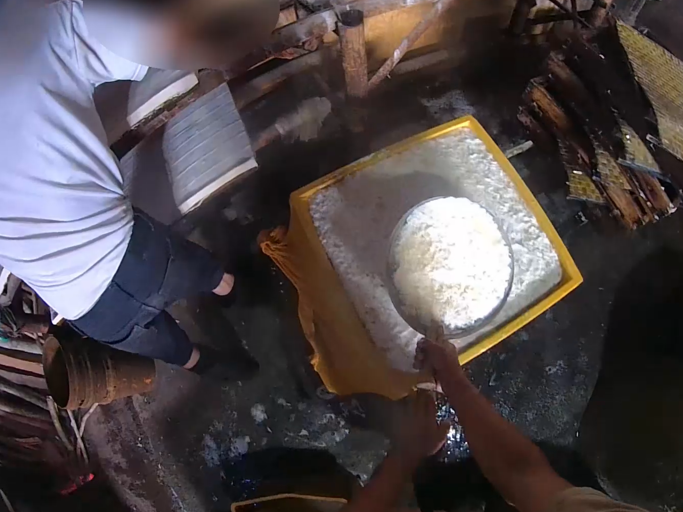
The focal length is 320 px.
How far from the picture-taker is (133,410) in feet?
4.427

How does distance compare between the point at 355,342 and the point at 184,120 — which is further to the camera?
the point at 184,120

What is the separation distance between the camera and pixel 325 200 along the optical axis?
78.4 centimetres

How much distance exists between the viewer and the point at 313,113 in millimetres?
954

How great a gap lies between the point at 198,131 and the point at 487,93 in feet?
4.695

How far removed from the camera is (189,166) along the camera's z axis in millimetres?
875

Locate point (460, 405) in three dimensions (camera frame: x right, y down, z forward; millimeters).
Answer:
(190, 253, 458)

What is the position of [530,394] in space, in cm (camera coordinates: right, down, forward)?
(77.6, 59.9, 106.6)

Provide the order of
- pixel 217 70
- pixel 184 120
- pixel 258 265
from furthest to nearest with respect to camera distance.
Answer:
pixel 258 265, pixel 184 120, pixel 217 70

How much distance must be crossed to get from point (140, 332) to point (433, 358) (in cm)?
63.3

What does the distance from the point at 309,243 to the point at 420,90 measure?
1.160m

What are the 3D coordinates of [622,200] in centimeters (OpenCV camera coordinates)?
(77.5, -15.9, 61.2)

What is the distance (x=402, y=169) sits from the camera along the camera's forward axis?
775 mm

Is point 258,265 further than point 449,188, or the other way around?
point 258,265

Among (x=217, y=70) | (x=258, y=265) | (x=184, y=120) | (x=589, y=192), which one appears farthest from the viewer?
(x=258, y=265)

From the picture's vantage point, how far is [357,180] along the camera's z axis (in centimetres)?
78.4

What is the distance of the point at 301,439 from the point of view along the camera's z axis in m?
1.189

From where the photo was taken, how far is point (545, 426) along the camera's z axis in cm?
99.1

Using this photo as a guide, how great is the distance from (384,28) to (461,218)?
3.623 ft

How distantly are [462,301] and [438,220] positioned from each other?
178 mm

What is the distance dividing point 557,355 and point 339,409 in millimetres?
977

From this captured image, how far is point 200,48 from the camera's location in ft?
2.190
